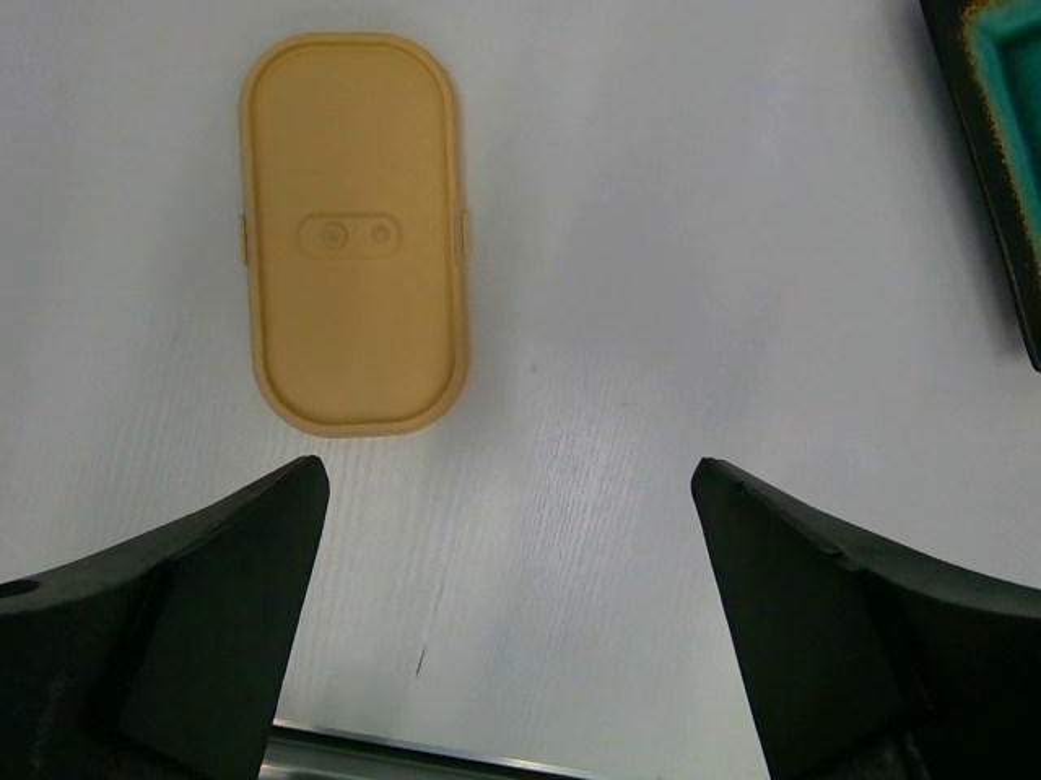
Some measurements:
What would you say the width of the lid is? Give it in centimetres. Best guess: 10.1 cm.
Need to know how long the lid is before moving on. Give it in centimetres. 18.5 cm or so.
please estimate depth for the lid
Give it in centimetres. Somewhere near 29.3 cm.
